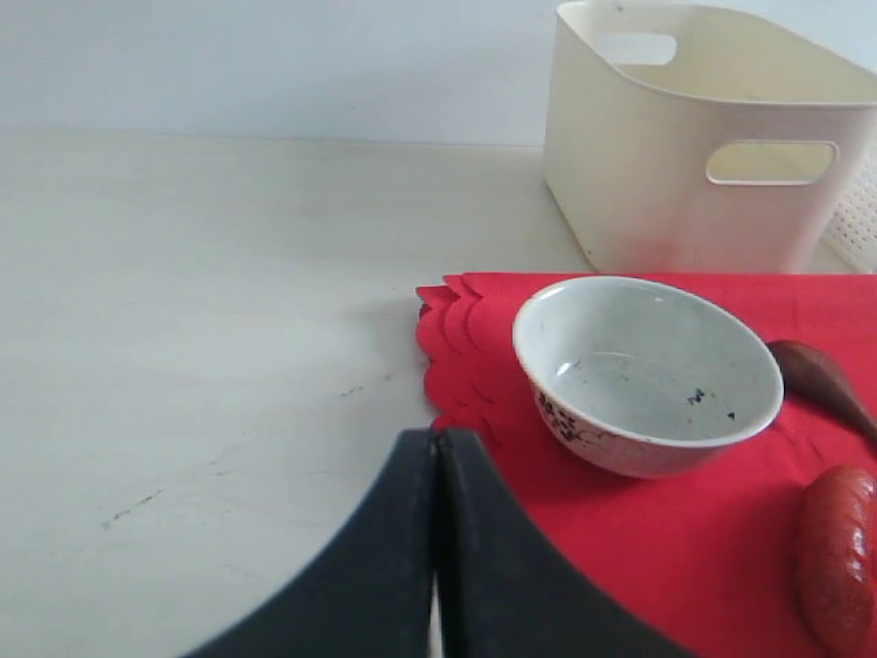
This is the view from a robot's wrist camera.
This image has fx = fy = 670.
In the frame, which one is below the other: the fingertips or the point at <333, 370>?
the fingertips

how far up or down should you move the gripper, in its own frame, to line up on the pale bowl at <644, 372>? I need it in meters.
down: 0.10

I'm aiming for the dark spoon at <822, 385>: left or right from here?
right

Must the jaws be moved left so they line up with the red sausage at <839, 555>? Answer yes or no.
no

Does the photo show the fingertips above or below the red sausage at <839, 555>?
above

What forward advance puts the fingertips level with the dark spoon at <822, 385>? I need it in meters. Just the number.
0.23

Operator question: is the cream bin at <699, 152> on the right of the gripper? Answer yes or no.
yes

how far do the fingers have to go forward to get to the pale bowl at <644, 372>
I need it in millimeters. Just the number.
233

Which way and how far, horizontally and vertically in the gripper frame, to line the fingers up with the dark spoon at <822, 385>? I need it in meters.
right: 0.21, then down: 0.10

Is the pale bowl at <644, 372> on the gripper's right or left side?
right

